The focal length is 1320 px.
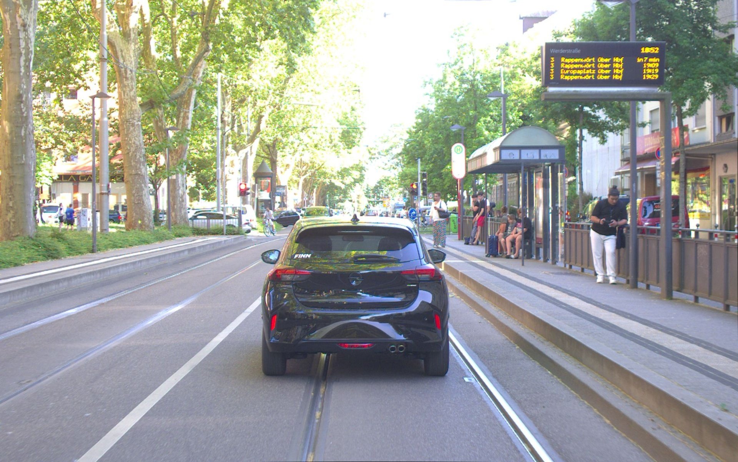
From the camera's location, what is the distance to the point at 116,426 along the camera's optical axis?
9.39m

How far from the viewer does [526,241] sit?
31940 mm

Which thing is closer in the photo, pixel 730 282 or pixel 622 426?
pixel 622 426

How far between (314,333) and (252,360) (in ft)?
7.68

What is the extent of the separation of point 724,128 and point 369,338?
4137 cm

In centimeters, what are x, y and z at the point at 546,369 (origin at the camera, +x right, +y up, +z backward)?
(168, -133, -1231)

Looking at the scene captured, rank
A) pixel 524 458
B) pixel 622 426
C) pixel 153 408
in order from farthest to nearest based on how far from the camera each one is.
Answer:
pixel 153 408 → pixel 622 426 → pixel 524 458

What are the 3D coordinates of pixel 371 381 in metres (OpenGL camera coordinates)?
(0.04, -1.38, -11.77)

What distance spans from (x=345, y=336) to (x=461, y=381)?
1.34 meters

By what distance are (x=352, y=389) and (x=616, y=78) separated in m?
7.97

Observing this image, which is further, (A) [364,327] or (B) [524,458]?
(A) [364,327]

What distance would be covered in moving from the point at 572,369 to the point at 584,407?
4.99 ft

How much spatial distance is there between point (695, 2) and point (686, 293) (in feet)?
68.4

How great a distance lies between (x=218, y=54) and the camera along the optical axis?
60104 mm

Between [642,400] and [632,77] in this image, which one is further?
[632,77]

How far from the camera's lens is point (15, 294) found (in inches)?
754

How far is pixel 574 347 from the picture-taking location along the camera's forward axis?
1247 centimetres

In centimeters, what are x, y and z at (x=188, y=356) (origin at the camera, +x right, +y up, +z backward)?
(-182, -132, -1346)

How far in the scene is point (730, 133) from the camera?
49134 millimetres

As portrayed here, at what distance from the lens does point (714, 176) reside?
52.0 metres

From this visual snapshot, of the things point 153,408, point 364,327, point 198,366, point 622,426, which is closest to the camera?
point 622,426

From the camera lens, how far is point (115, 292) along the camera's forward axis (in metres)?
23.9

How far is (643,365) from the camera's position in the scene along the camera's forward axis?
1013 cm
